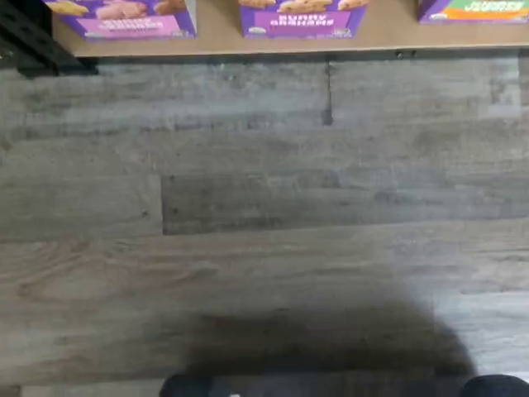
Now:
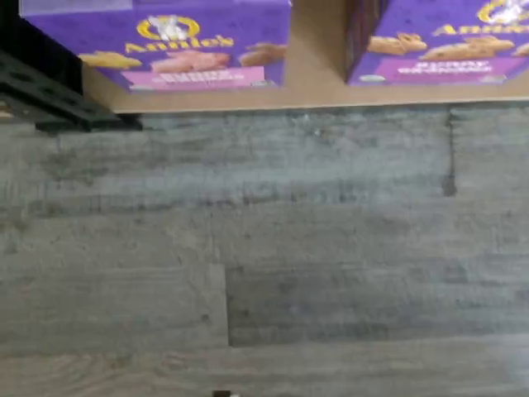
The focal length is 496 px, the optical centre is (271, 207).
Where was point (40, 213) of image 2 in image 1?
[20, 136]
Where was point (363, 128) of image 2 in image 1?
[264, 74]
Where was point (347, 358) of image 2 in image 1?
[251, 244]
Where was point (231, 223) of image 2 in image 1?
[165, 144]
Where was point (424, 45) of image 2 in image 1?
[274, 1]
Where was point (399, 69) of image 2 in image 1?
[271, 22]
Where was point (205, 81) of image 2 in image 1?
[137, 28]
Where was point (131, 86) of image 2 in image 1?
[85, 33]
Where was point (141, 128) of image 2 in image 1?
[97, 73]
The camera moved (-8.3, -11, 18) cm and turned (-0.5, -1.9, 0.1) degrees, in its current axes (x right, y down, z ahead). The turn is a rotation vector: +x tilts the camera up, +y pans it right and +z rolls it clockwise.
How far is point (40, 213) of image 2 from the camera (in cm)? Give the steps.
In image 1: (20, 136)
Lens distortion: small
With the camera's turn undone = (20, 136) rotated by (0.5, 1.9, -0.1) degrees = (40, 133)
Shift in y = 133 - 213 = -80 px
Pixels from centre = 133 - 207 = -74 px
Depth = (focal length · move down - pixels from centre · move ahead) / shift = (496 · (-11) - (-74) · 18) / (-80) = (-5456 - (-1332)) / (-80) = -4124 / (-80) = 51.5 cm
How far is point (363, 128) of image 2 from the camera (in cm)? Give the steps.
In image 1: (264, 74)
Lens distortion: small
With the camera's turn undone = (264, 74) rotated by (0.5, 1.9, -0.1) degrees = (280, 69)
Shift in x = 280 - 363 = -83 px
Pixels from centre = 280 - 271 = 9 px
Depth = (focal length · move right - pixels from centre · move ahead) / shift = (496 · (-8.3) - 9 · 18) / (-83) = (-4116.8 - 162) / (-83) = -4278.8 / (-83) = 51.6 cm
